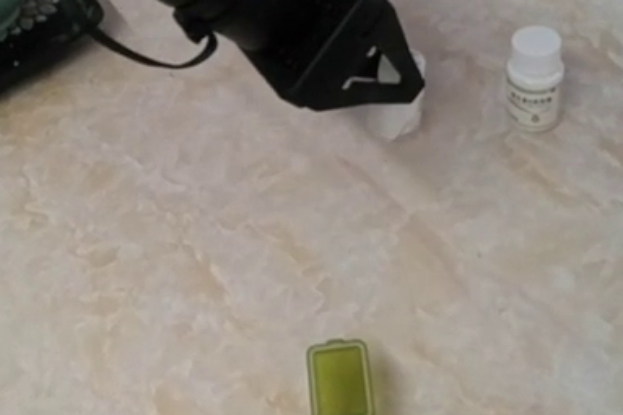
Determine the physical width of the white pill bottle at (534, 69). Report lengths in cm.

roughly 3.3 centimetres

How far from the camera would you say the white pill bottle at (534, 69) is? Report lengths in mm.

roughly 453 millimetres

